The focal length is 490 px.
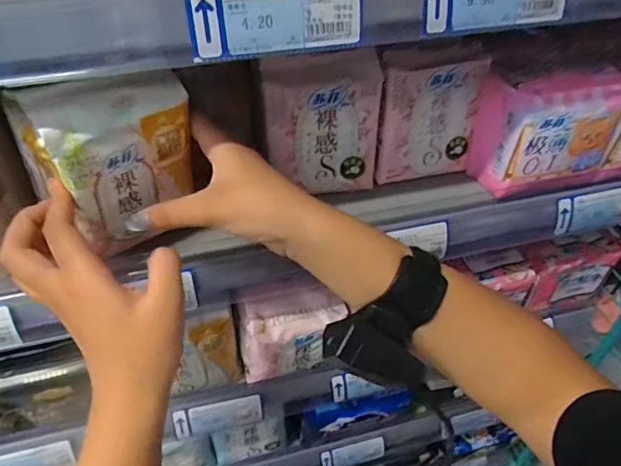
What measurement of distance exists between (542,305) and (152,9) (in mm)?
524

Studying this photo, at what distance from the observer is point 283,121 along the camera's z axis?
15.32 inches

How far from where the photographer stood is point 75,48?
0.825ft

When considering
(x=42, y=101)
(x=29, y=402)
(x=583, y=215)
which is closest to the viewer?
(x=42, y=101)

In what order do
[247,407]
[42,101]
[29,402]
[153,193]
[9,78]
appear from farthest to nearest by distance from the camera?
1. [247,407]
2. [29,402]
3. [153,193]
4. [42,101]
5. [9,78]

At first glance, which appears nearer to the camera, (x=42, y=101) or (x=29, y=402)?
(x=42, y=101)

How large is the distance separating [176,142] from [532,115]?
27.2cm

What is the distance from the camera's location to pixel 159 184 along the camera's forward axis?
0.339 meters

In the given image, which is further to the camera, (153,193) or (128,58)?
(153,193)

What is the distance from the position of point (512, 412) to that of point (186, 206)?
0.262m

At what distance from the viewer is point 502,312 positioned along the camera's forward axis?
13.33 inches

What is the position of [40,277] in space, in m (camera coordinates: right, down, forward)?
(-0.158, 0.026, 0.282)

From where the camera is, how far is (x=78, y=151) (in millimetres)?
286

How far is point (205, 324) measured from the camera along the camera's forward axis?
17.26 inches

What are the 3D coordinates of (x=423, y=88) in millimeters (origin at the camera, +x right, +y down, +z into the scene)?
(93, -119, 407)

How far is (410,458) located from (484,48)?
622 millimetres

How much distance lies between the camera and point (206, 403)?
0.506 metres

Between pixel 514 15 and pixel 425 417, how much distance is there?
1.824 feet

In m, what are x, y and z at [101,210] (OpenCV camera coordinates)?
(-0.137, -0.015, 0.319)

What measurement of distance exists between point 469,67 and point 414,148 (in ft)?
0.257

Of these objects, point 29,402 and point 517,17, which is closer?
point 517,17

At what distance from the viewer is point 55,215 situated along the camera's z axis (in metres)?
0.286

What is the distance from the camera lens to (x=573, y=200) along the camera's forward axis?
17.74 inches
